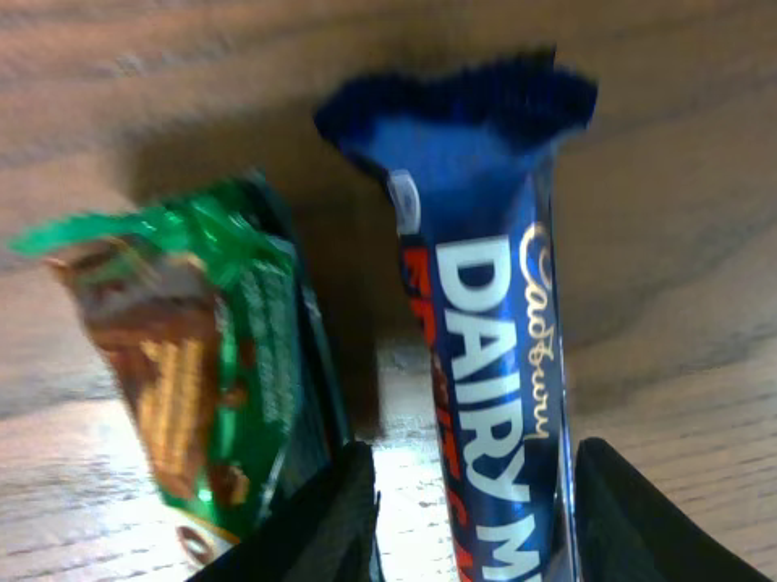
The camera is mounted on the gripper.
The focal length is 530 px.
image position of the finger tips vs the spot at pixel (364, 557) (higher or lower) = higher
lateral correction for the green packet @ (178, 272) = left
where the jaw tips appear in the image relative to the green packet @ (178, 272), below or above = below
